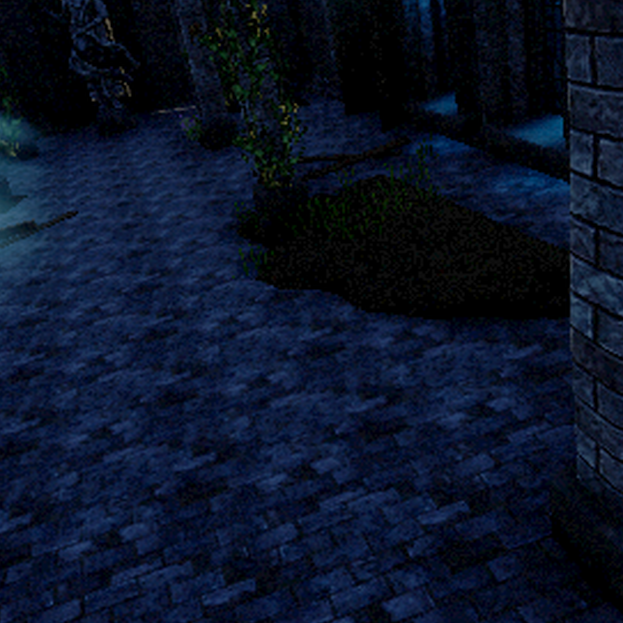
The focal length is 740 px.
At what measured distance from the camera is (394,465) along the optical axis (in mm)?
5451

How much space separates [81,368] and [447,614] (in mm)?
5048

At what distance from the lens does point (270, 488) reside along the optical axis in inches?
216

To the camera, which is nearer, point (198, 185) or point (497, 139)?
point (497, 139)

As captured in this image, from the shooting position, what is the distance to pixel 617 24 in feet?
9.28

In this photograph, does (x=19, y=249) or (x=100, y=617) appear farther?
(x=19, y=249)

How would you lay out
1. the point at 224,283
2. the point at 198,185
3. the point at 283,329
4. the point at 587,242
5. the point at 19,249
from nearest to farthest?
the point at 587,242 < the point at 283,329 < the point at 224,283 < the point at 19,249 < the point at 198,185

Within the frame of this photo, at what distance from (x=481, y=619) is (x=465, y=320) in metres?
3.56

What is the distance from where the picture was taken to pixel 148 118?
21.7 meters

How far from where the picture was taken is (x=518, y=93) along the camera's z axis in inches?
421

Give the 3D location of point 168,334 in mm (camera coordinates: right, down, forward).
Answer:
(-1599, 266, 8227)

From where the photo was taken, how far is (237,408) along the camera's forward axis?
6.58m

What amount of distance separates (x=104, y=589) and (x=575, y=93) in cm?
412

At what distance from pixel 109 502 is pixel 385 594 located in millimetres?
2424

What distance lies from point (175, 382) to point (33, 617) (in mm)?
2813

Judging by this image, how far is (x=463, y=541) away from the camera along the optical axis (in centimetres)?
465

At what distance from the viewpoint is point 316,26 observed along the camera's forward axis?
18996 millimetres

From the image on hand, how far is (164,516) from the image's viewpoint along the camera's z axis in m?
5.43

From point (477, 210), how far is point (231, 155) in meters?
7.09

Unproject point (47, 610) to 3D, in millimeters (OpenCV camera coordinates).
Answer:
(-1744, 1974, 4797)

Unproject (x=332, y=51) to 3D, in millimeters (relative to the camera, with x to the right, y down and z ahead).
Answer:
(503, -6401, 18351)

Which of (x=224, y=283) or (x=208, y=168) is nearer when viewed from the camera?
(x=224, y=283)

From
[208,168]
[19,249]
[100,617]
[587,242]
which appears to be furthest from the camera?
[208,168]
